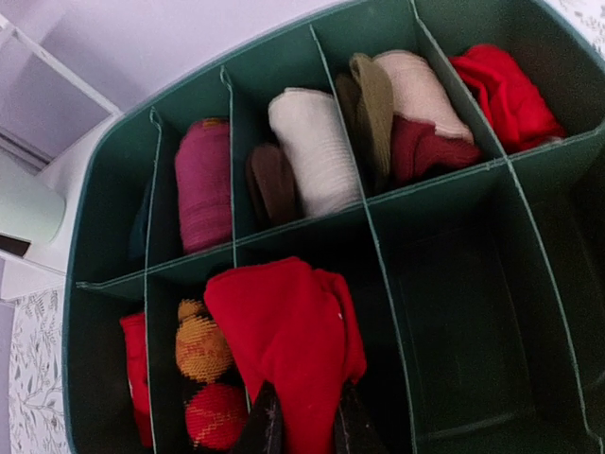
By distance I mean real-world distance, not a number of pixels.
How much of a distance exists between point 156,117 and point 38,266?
265mm

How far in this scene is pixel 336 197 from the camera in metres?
0.151

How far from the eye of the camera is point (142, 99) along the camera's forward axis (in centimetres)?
39.1

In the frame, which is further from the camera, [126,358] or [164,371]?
[126,358]

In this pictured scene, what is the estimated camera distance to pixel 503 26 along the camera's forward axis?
142 mm

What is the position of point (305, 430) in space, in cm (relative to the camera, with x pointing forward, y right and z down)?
(6.4, 0.0, 4.7)

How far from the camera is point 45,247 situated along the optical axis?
0.975 ft

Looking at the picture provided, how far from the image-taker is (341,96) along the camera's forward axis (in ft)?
0.504

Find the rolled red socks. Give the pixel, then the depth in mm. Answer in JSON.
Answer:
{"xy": [284, 350], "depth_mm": 82}

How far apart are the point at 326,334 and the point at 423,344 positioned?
0.092m

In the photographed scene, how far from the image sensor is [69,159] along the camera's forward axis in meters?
0.335

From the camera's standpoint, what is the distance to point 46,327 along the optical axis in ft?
0.997

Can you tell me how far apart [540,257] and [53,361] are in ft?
1.474

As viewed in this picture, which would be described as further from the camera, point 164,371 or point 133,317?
point 133,317

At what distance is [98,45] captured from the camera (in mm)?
294

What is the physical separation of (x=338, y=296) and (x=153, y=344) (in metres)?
0.110

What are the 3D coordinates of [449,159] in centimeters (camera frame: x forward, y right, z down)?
(12.0, 5.9, -2.7)
